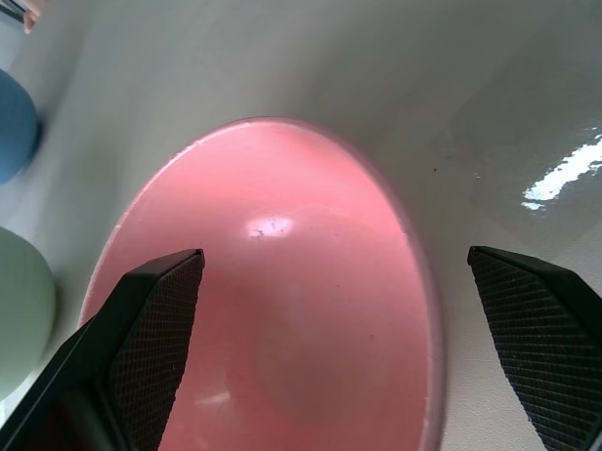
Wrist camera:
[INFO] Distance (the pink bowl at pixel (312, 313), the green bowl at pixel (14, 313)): 21.9 centimeters
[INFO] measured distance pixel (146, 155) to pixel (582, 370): 25.1 centimeters
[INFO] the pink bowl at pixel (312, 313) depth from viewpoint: 14.8 centimeters
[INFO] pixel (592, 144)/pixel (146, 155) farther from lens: pixel (146, 155)
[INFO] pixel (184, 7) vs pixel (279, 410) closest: pixel (279, 410)
